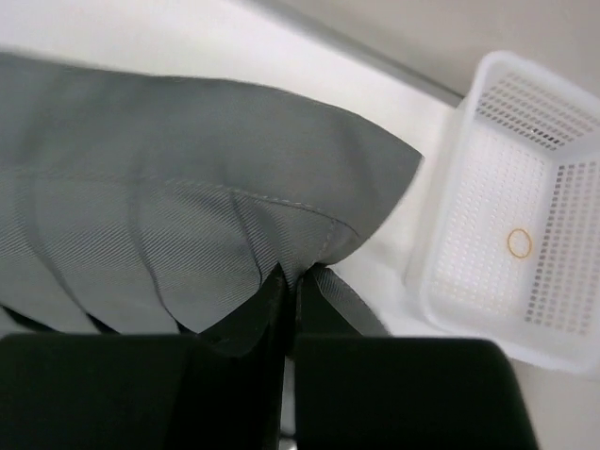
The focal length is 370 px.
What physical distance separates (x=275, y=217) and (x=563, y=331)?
1.704 ft

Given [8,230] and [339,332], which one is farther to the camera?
[8,230]

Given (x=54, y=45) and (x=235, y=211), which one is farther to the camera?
(x=54, y=45)

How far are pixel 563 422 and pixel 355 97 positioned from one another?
0.508 meters

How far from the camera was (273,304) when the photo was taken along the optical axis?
0.099m

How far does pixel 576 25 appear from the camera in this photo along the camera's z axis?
37.8cm

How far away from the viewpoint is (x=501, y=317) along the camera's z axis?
1.747 ft

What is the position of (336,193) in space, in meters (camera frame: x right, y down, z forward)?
(0.013, -0.011, 0.131)

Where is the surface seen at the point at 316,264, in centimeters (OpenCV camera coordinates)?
(0.6, 1.4, 12.9)

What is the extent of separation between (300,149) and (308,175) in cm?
1.1

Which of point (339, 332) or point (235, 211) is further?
point (235, 211)

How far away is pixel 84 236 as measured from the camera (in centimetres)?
15.6

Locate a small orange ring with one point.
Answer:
(519, 243)

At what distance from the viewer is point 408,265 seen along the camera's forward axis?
1.686ft

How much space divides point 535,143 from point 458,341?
2.157ft

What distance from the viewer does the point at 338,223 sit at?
5.07 inches

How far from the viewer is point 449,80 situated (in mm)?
537

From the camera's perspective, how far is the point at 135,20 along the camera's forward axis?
454mm
